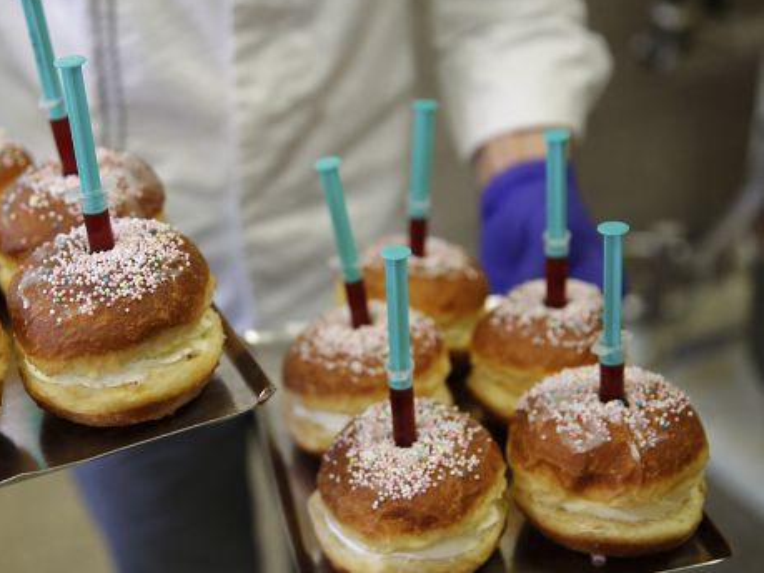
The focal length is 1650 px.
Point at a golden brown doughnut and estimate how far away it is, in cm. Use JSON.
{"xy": [608, 463], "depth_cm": 69.3}
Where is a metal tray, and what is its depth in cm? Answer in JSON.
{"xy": [47, 445], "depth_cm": 69.8}
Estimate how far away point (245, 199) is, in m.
1.030
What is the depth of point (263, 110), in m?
1.000
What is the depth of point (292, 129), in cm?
101.8
